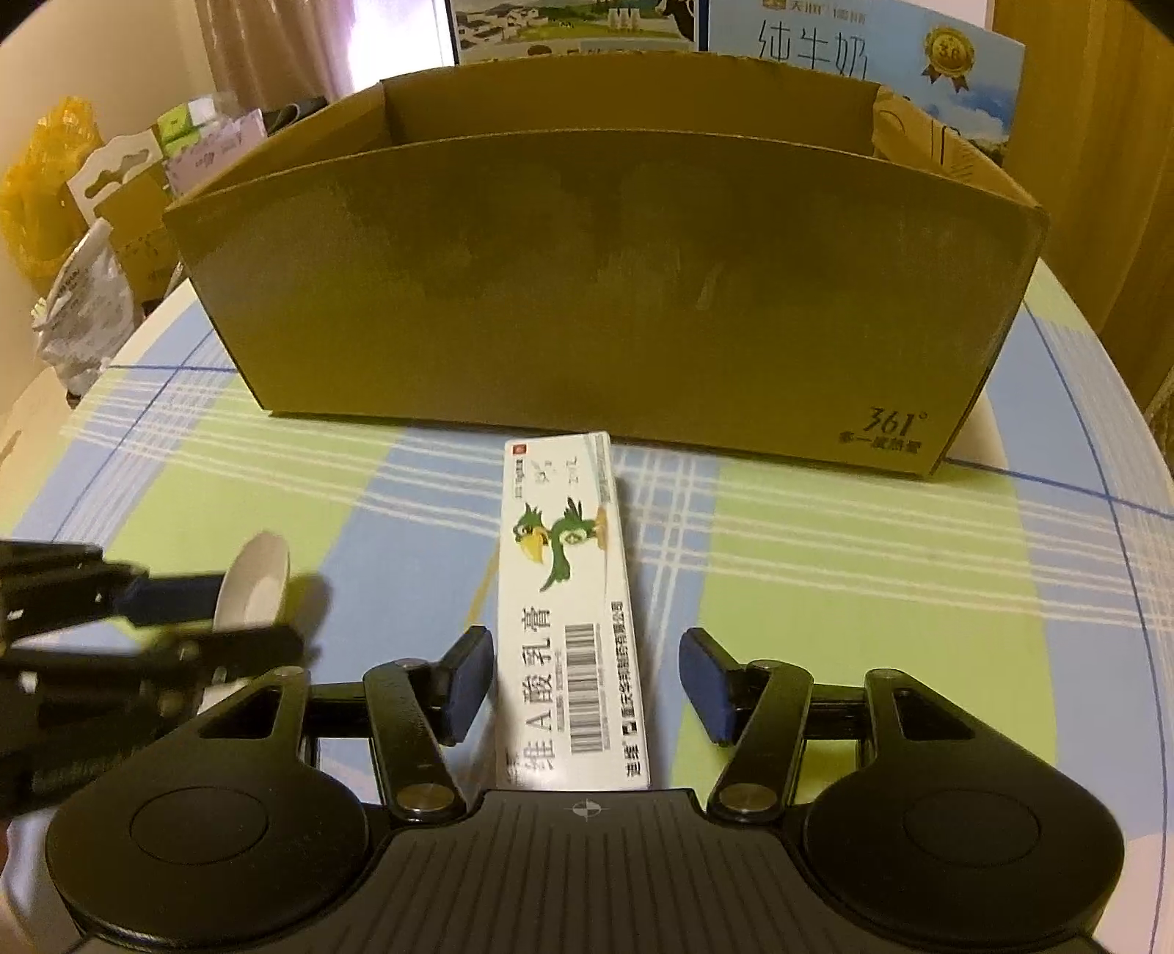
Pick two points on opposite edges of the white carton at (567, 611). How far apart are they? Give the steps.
Real span ≈ 3.4 cm
Edge pixels: (498, 614), (630, 610)
Apparent span = √((630 − 498)² + (614 − 610)²) = 132 px
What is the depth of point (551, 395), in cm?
21.2
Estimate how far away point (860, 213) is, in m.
0.125
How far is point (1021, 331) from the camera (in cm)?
27.1
